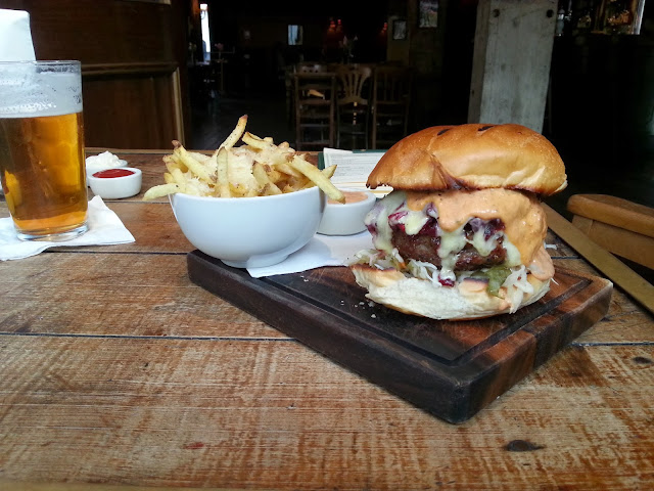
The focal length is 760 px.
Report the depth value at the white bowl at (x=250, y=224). 0.466 metres, roughly.
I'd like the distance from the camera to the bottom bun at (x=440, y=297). Roughly 0.429 metres from the viewpoint.
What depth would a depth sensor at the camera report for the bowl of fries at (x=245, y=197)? 0.461 metres from the camera.
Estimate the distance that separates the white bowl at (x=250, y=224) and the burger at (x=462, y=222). 0.128 metres or so.
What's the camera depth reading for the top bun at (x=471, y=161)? Its depth is about 0.431 metres.
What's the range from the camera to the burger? It's about 0.431 metres away.
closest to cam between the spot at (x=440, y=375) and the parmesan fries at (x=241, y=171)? I'd say the spot at (x=440, y=375).
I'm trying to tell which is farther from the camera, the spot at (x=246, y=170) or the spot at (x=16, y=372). I think the spot at (x=246, y=170).
